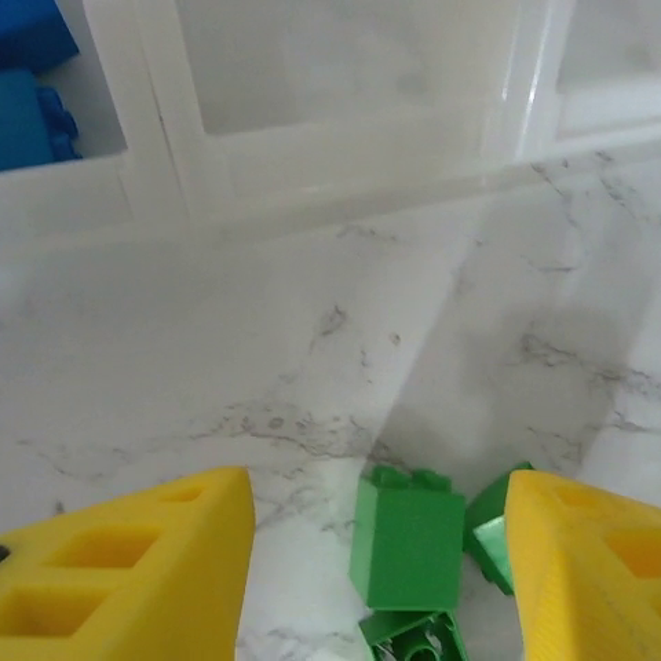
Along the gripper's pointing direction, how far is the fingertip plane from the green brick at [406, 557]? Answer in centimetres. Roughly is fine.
about 5 centimetres
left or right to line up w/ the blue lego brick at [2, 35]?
left
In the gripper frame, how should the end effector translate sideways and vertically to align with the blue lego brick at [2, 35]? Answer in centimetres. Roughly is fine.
12 centimetres left; 7 centimetres up
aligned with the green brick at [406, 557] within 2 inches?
no
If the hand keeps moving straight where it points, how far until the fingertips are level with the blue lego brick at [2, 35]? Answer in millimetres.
about 122 millimetres
